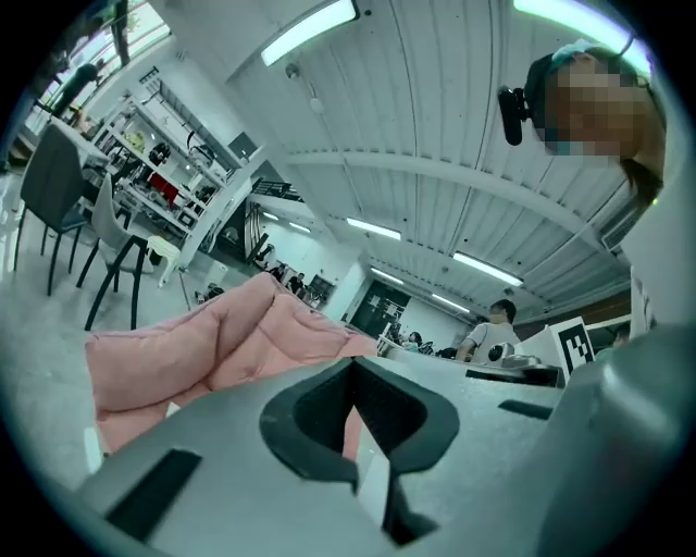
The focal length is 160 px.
How much further from the lens than the pink seat at x=216, y=342 is pixel x=489, y=176 (feet)? Answer in a sentence.

Relative to the pink seat at x=216, y=342, pixel x=489, y=176 is further back by 2.8 ft.

How much further from the lens than pixel x=475, y=169 is pixel x=302, y=269 (feet)? Answer in a sentence.

Relative to pixel x=475, y=169, pixel x=302, y=269 is further back by 11.0 ft.

What's the z-distance of pixel x=226, y=159 from the camera (feet)? Answer in a sentence.

Pixel x=226, y=159 lies at roughly 6.4 ft from the camera.

distance from camera to pixel x=384, y=305 (feet)? Answer in a sentence.

Pixel x=384, y=305 has a depth from the camera of 14.9 ft.

distance pixel x=384, y=305 and the pink seat at x=216, y=342
In feet, please. Answer in a sentence.

The distance of pixel x=384, y=305 from the pink seat at x=216, y=342 is about 14.4 ft.

what is distance of pixel x=477, y=214 to the camera
In feet, please. Answer in a sentence.

Relative to the camera, pixel x=477, y=214 sits at a depth of 6.3 ft.

